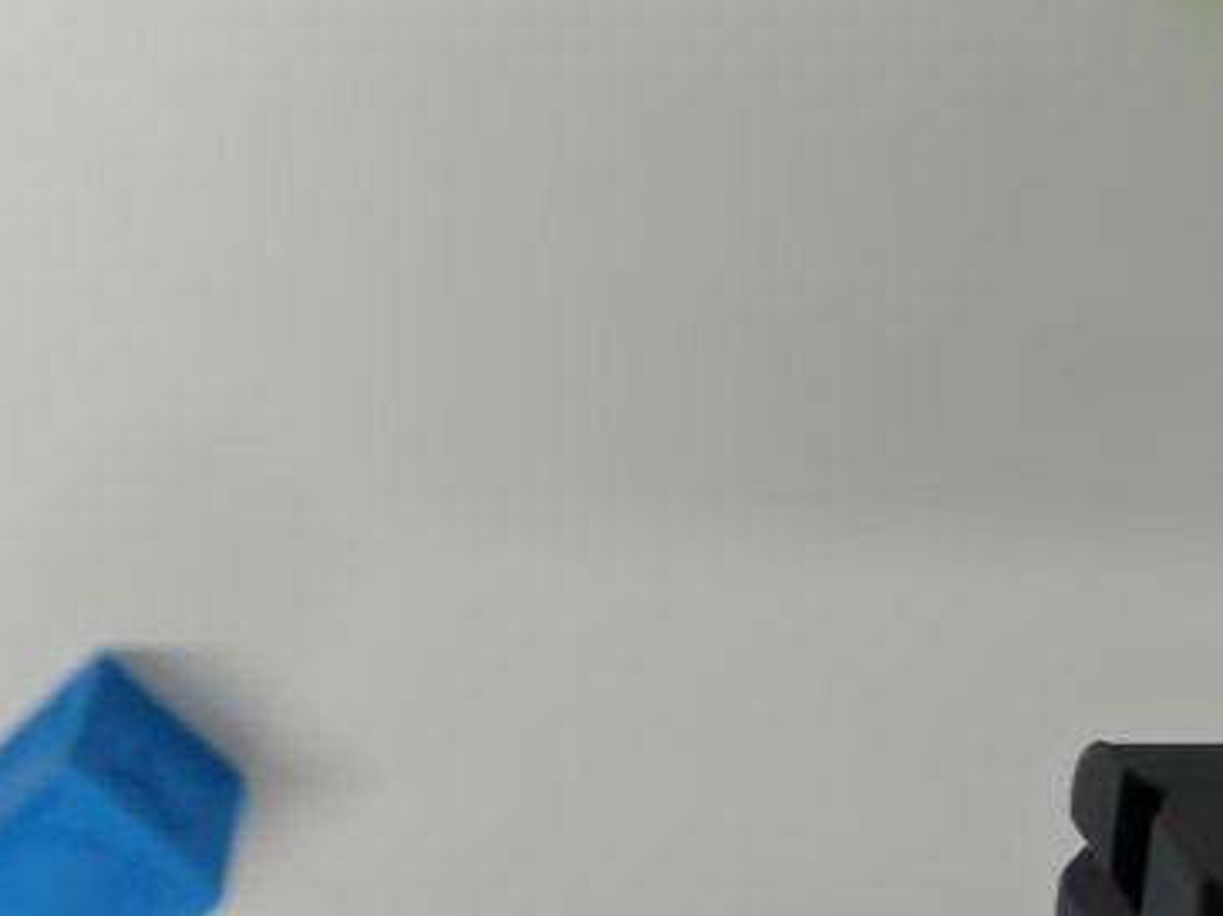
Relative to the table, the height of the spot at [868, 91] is 0.000 metres.
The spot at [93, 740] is 0.034 metres above the table.
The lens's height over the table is 0.401 metres.
